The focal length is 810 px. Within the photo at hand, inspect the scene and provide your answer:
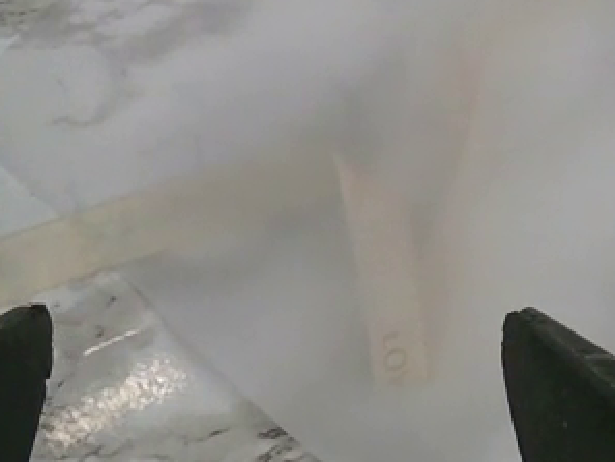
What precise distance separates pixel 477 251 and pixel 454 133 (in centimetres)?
5.3

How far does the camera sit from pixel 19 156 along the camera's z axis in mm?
312

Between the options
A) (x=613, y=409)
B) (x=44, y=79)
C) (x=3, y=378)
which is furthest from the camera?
(x=44, y=79)

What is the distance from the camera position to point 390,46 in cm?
33.4

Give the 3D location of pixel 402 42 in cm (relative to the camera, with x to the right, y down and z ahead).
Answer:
(3.9, -7.8, 33.5)

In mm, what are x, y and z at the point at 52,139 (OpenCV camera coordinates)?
(-99, -35, 313)

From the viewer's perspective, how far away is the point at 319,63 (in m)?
0.329

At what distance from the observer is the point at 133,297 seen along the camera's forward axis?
12.91 inches

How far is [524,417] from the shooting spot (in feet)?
0.448

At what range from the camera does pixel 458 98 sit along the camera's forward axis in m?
0.343

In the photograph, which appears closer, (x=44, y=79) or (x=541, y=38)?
(x=44, y=79)

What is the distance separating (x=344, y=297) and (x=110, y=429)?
0.365 ft

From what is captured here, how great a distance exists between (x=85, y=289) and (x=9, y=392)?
19.7 centimetres

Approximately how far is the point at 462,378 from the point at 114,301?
0.509 ft

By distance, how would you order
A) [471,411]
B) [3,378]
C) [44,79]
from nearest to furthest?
[3,378] < [44,79] < [471,411]

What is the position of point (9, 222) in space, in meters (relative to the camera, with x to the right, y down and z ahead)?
(-0.116, -0.003, 0.314)

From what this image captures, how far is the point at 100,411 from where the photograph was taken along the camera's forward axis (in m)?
0.332

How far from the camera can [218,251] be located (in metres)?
0.332

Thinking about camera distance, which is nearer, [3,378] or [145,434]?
[3,378]

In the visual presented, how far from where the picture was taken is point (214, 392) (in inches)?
13.42

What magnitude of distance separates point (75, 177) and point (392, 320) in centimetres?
14.5

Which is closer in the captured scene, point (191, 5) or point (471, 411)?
point (191, 5)

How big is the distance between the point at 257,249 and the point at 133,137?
0.067 meters
